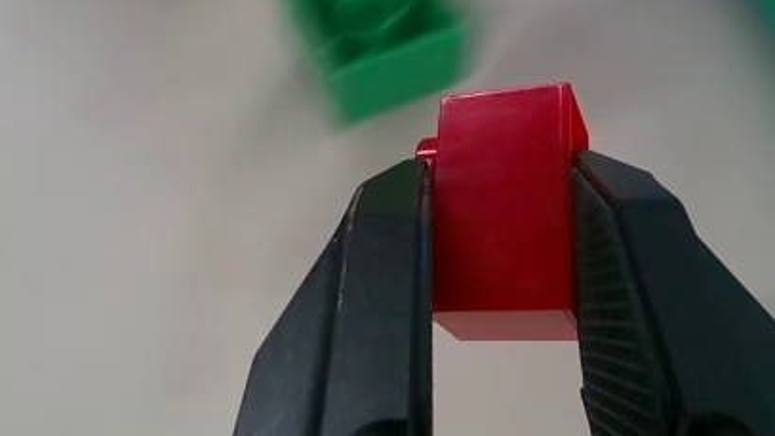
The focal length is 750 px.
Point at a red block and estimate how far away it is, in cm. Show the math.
Location: (507, 208)
Opposite edges: (502, 92), (502, 339)
Span in the image = 339 - 92 = 247 px
True span: about 3.2 cm
Depth = focal length * true span / span in the image = 750 * 3.2 / 247 = 9.7 cm
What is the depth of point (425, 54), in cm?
16.9
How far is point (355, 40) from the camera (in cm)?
16.9
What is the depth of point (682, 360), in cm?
6.2
